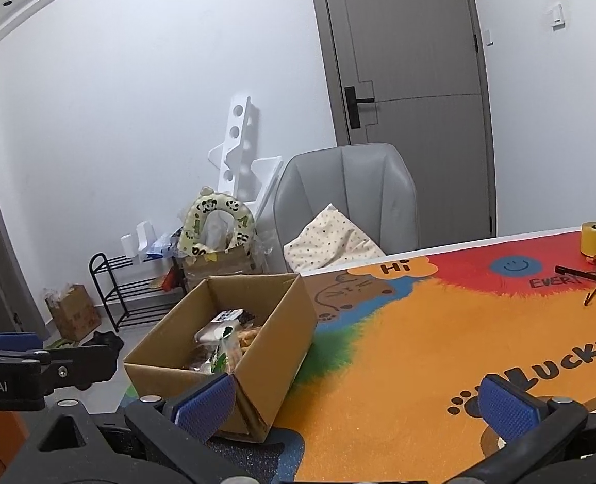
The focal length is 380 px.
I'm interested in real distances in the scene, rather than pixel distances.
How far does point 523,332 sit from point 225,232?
170.0 cm

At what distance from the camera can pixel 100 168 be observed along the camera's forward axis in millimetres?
2195

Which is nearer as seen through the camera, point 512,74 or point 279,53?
point 512,74

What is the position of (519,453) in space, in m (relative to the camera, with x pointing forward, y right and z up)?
(0.057, 0.042, -0.040)

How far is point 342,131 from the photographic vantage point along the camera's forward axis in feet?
6.722

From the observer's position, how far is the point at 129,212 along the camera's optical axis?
227.8 cm

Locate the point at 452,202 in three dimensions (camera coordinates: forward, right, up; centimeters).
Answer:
(212.4, 89.0, 24.3)

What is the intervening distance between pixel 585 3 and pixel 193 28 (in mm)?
1899

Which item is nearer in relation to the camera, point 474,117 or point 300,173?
point 300,173

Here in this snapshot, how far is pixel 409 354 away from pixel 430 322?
0.077 m

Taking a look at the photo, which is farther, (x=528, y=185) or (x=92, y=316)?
(x=92, y=316)

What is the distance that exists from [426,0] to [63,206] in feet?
8.402

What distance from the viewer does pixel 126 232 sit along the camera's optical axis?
232.2 centimetres

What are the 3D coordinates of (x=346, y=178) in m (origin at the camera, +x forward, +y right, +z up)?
(1.302, 0.160, 0.219)

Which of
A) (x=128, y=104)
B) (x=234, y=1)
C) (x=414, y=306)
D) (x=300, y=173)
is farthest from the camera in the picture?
(x=128, y=104)

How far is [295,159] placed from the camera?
52.67 inches

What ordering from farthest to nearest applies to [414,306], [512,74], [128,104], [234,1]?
[128,104], [234,1], [512,74], [414,306]

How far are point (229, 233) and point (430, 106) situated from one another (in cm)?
127.7

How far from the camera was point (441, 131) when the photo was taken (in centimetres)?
199.8

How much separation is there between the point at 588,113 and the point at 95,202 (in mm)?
2626

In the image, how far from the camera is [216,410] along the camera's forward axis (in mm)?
114

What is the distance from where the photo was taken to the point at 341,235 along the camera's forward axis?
1246 mm

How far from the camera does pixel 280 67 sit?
1.958m
